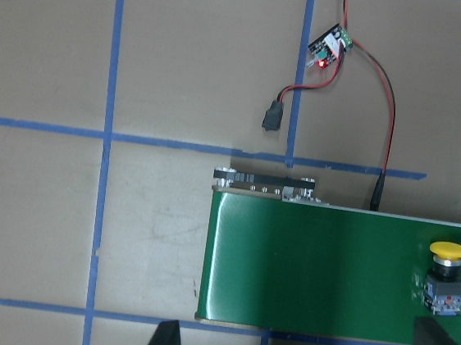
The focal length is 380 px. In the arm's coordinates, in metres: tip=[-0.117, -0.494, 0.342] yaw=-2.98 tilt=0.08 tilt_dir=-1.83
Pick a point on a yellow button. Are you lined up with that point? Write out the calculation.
Yellow button: at (448, 251)
Going straight down, the gripper lands at: (268, 232)
Offset right in the image: about 0.201 m
Offset up in the image: about -0.024 m
Image right, in the arm's axes = (cos(yaw), sin(yaw)) = (cos(-2.98), sin(-2.98)) = (-0.987, -0.161)
Image up, in the arm's axes = (-sin(yaw), cos(yaw)) = (0.161, -0.987)
Move = offset right * image right + offset up * image up = 0.201 * (-0.987, -0.161) + (-0.024) * (0.161, -0.987) = (-0.202, -0.009) m
Goal = tip + move = (-0.117, -0.494) + (-0.202, -0.009) = (-0.319, -0.503) m
Distance to move = sqrt((-0.202)^2 + (-0.009)^2) = 0.202 m
Lined up (within 0.02 m)? 0.202 >= 0.02, so no
